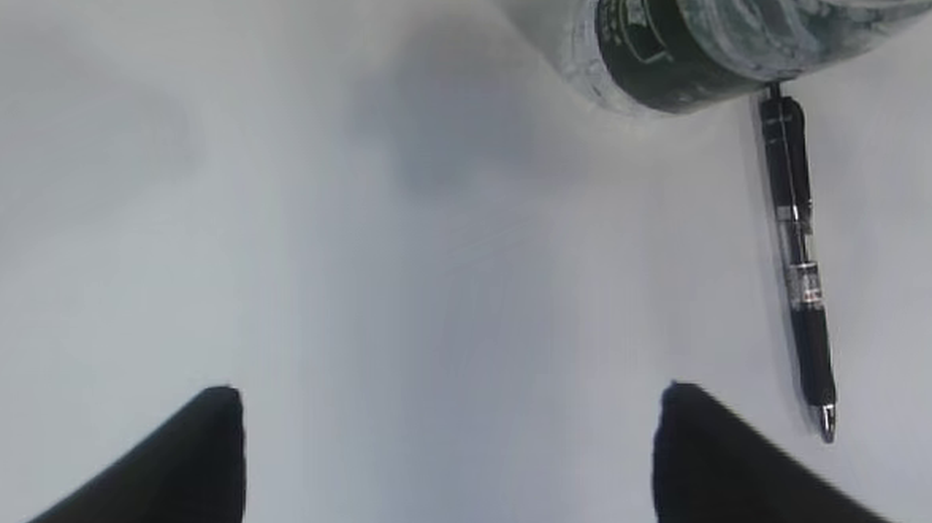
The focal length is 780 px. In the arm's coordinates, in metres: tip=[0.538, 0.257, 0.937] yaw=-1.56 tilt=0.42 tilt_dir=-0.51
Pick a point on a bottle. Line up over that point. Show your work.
Bottle: pixel (721, 24)
Where the gripper would land: (345, 321)
Gap right in the picture ≈ 0.084 m
Gap up in the picture ≈ 0.086 m
Picture right, in the arm's axes = (cos(yaw), sin(yaw)) = (cos(-1.56), sin(-1.56)) = (0.011, -1.000)
Picture up, in the arm's axes = (-sin(yaw), cos(yaw)) = (1.000, 0.011)
Move = gap right × picture right + gap up × picture up = 0.084 × (0.011, -1.000) + 0.086 × (1.000, 0.011) = (0.087, -0.083) m
Target = tip + move = (0.538, 0.257) + (0.087, -0.083) = (0.625, 0.174) m
Length of the move = √(0.087² + (-0.083)²) = 0.120 m
Lined up already (within 0.02 m)? 0.120 ≥ 0.02, so no
